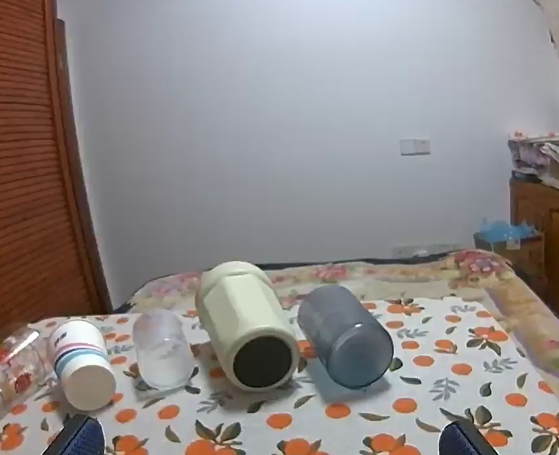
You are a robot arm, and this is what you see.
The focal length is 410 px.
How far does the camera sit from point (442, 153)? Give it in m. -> Depth: 2.17 m.
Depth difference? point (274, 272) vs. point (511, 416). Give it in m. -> Point (274, 272) is farther by 1.31 m.
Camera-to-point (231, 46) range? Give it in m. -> The depth is 2.16 m.
